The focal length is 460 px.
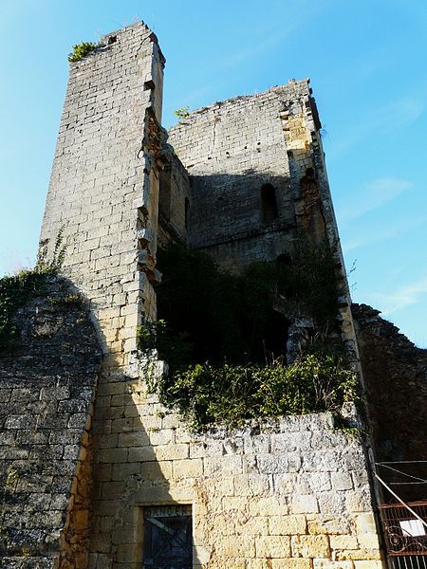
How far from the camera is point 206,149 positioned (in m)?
15.1

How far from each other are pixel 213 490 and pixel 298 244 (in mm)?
7050

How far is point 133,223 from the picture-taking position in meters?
7.53

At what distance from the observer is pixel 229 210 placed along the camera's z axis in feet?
44.7

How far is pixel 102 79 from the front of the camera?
948 cm

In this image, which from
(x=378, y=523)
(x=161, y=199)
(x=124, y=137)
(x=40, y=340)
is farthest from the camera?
(x=161, y=199)

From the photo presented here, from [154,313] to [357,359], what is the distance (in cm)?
429

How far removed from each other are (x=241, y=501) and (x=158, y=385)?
1.76m

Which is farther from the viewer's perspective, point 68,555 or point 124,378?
point 124,378

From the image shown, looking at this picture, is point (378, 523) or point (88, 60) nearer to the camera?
point (378, 523)

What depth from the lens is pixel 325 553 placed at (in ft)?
15.5

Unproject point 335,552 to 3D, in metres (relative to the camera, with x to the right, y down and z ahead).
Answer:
(1.24, 2.73, 4.69)

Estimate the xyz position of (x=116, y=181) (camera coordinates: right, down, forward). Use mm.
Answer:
(-1711, -1811, 8102)

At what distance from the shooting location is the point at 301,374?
566 cm

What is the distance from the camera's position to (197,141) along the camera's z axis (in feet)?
50.3

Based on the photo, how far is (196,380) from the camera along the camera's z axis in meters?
6.00

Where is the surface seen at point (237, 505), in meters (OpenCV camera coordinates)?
(0.27, 2.49, 5.17)

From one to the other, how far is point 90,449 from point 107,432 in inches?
11.2

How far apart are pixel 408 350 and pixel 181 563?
7.89 m

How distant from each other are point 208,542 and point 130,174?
580cm

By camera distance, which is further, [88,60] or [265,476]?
[88,60]

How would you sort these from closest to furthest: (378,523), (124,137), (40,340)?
(378,523) < (40,340) < (124,137)

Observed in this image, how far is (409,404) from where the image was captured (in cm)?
1030
